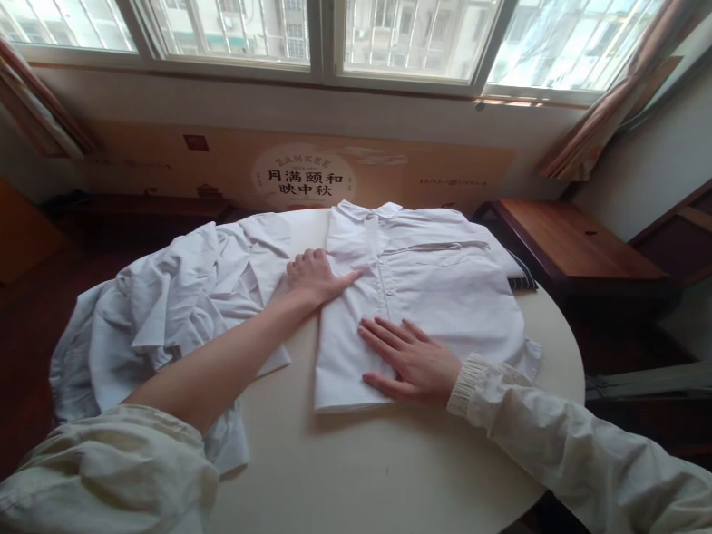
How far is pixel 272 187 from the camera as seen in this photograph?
1553mm

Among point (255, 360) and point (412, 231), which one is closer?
point (255, 360)

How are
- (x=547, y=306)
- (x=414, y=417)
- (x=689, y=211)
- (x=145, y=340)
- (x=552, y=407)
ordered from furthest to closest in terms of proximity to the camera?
(x=689, y=211)
(x=547, y=306)
(x=145, y=340)
(x=414, y=417)
(x=552, y=407)

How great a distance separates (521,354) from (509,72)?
1614 millimetres

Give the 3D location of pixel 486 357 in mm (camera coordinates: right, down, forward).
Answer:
(188, 170, 418)

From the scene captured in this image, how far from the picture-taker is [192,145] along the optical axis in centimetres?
136.6

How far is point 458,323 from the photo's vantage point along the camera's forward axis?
1.579 ft

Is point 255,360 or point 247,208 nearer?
point 255,360

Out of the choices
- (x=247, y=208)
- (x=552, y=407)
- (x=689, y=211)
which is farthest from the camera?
(x=247, y=208)

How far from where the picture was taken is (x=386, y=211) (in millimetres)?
742

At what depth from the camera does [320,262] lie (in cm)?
53.9

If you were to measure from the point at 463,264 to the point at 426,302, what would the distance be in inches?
5.49

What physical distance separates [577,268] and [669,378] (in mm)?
471

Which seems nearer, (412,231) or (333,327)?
(333,327)

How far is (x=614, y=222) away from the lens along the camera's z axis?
122.4 cm

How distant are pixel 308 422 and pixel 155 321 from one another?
11.06 inches

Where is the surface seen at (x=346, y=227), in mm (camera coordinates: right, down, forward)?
(-21, -128, 685)

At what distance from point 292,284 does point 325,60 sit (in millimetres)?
1246

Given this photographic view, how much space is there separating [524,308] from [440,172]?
1223mm

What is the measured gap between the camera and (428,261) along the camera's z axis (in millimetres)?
591

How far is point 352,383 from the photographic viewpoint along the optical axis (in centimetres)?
40.7

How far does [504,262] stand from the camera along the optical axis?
0.578 m

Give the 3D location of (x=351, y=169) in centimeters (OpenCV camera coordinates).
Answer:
(-2.3, -67.5, 145.3)
